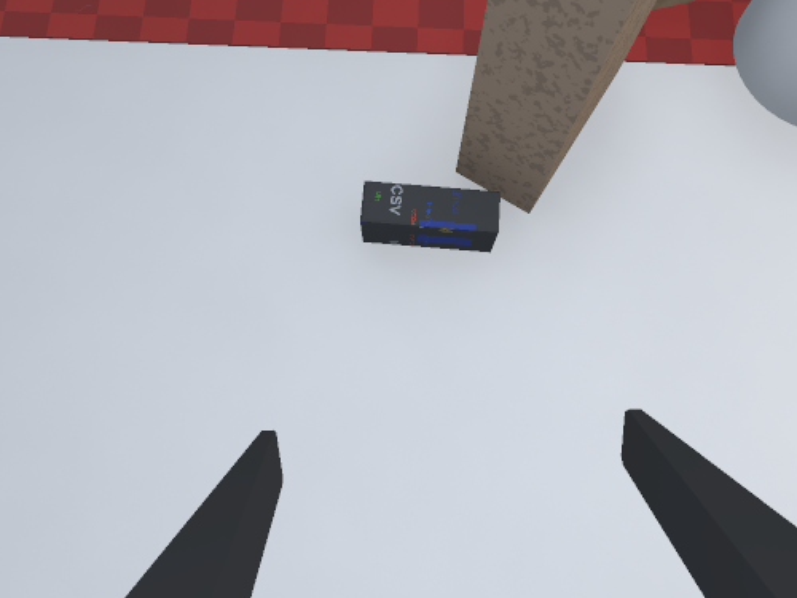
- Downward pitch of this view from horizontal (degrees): 73
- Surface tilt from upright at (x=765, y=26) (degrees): 3
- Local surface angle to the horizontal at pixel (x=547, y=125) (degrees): 90
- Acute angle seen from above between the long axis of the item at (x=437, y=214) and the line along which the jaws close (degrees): 8
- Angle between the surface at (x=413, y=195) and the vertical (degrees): 89
